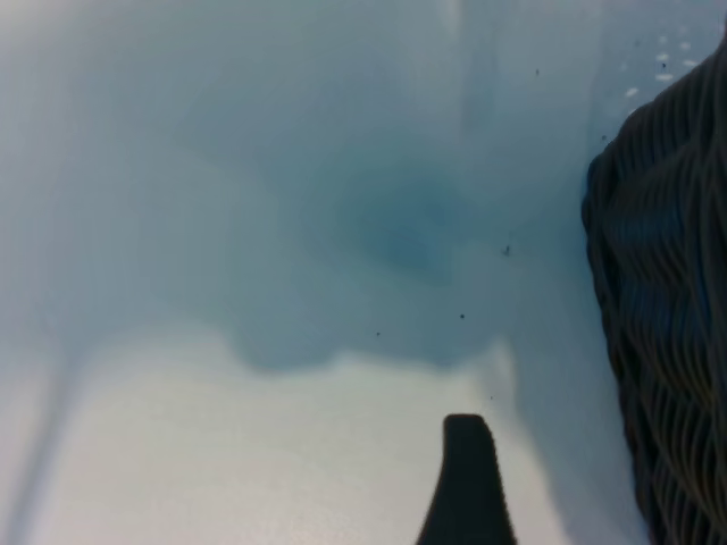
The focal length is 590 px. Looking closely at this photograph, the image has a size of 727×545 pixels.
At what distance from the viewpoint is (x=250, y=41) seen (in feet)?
0.437

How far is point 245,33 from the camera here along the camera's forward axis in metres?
0.133

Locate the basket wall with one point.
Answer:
(665,308)

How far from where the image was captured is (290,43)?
0.441 ft
